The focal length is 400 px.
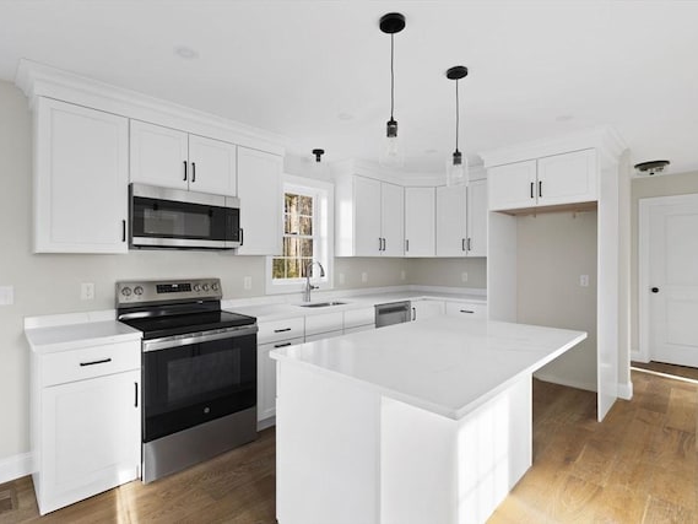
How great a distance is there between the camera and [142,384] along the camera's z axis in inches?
93.0

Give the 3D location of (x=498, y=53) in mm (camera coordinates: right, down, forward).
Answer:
(781, -1089, 2081)

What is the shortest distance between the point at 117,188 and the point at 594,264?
416 cm

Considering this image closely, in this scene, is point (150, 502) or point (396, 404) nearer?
point (396, 404)

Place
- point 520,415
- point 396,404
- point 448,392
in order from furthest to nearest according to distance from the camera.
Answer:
point 520,415 > point 396,404 > point 448,392

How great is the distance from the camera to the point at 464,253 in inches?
181

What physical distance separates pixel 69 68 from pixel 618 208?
4.32 metres

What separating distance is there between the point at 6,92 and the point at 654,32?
3549 mm

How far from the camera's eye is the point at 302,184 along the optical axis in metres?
4.14

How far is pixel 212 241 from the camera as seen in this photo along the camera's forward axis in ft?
9.97

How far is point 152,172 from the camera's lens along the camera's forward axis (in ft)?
8.91

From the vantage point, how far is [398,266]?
532cm

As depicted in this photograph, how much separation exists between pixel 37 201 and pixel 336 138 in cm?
220

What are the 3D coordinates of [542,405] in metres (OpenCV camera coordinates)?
(1.75, 1.30, 3.60)

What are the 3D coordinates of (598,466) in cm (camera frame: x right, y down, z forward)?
(162, 133, 259)

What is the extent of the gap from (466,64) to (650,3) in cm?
81

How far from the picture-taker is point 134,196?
2.61 m

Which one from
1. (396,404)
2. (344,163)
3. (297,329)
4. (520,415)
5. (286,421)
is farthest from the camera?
(344,163)

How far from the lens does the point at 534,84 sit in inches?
96.0

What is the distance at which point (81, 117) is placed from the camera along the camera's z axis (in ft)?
7.93

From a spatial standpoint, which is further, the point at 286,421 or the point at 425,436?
the point at 286,421

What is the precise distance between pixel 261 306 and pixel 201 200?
114 centimetres

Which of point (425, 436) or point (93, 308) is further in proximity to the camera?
point (93, 308)
